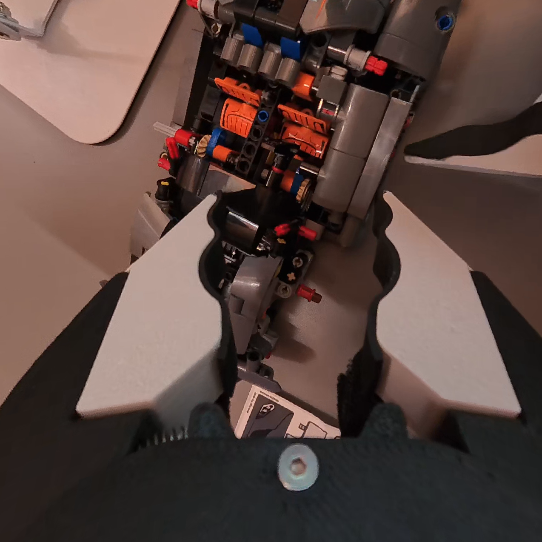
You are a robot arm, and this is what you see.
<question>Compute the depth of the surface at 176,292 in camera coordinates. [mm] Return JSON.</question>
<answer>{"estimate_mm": 88}</answer>
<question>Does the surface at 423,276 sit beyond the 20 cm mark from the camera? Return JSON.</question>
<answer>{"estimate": false}</answer>
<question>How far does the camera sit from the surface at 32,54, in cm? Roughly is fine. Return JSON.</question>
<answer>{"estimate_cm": 22}</answer>
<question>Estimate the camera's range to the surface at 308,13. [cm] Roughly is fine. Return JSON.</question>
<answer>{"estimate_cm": 10}</answer>
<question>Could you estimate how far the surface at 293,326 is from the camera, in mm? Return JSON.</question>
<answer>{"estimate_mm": 205}</answer>
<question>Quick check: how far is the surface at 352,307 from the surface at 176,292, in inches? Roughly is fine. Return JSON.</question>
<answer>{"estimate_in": 5}</answer>
